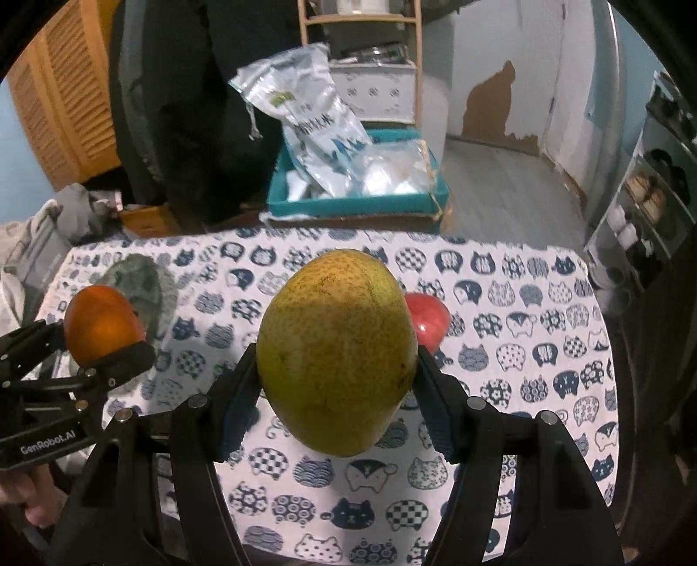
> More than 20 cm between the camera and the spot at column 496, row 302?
Yep
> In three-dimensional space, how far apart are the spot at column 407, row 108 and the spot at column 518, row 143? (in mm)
roughly 1244 mm
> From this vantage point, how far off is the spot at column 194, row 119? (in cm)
It's 45.4 cm away.
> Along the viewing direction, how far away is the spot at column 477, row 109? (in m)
It's roughly 1.151 m from the lens.
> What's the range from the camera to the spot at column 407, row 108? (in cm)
Maybe 57.8 cm.
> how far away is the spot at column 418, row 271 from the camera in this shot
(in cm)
Looks like 34.5 cm.
